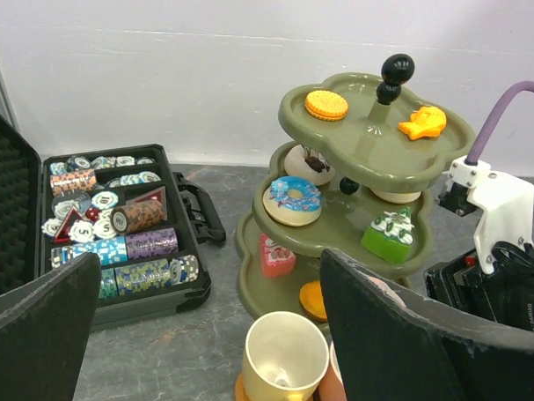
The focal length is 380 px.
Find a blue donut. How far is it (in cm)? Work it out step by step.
Location: (286, 184)
Edge pixels: (270, 193), (320, 193)
Apparent size = 320 - 270 = 50 px
True size ≈ 6.0 cm
Distance = focal length * true size / apparent size = 380 * 6.0 / 50 = 45.6 cm
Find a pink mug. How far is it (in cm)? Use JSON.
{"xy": [332, 397], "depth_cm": 38.4}
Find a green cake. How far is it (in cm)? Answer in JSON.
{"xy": [387, 237], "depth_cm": 40.8}
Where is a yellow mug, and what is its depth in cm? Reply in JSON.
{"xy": [286, 348], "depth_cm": 41.0}
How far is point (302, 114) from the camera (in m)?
0.414
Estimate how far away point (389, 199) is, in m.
0.483
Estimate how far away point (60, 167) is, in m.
0.633
